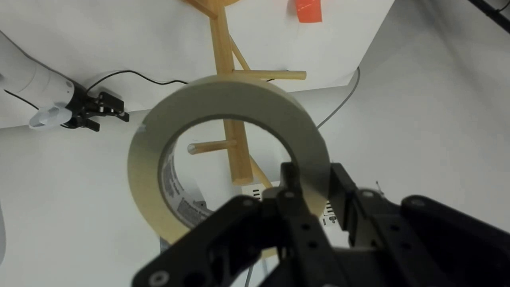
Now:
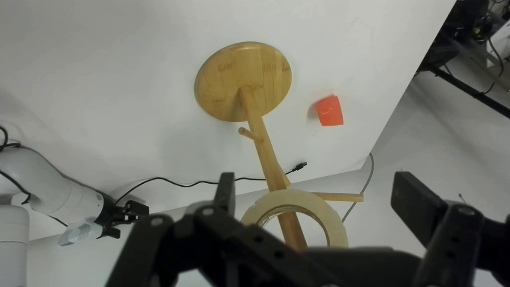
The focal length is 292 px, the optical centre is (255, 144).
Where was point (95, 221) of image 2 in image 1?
[65, 106]
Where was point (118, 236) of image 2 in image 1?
[97, 129]
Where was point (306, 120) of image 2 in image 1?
[285, 17]
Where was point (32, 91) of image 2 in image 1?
out of view
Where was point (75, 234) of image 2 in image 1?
[45, 116]
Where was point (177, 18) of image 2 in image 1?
out of view
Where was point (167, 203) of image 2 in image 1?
[143, 101]
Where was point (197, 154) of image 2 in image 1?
[168, 47]
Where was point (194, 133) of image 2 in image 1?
[161, 20]
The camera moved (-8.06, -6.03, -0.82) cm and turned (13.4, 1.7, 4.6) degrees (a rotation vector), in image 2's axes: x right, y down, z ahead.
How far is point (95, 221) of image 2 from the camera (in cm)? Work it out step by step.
Same point in image 1: (65, 106)
Lens distortion: small
Without the rotation = (65, 106) rotated by (-13.4, -1.7, -4.6) degrees = (52, 191)
Disparity in x = 52 - 95 = -43 px
Pixels from centre = 52 - 255 = -203 px
Depth = (focal length * move right - pixels from centre * move ahead) / disparity = (292 * (-8.06) - (-203) * (-0.82)) / (-43) = (-2353.52 - 166.46) / (-43) = -2519.98 / (-43) = 58.6 cm
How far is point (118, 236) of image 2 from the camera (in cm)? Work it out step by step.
Same point in image 1: (97, 129)
Lens distortion: small
Without the rotation = (97, 129) rotated by (-13.4, -1.7, -4.6) degrees = (84, 212)
Disparity in x = 84 - 118 = -34 px
Pixels from centre = 84 - 255 = -171 px
Depth = (focal length * move right - pixels from centre * move ahead) / disparity = (292 * (-8.06) - (-171) * (-0.82)) / (-34) = (-2353.52 - 140.22) / (-34) = -2493.74 / (-34) = 73.3 cm
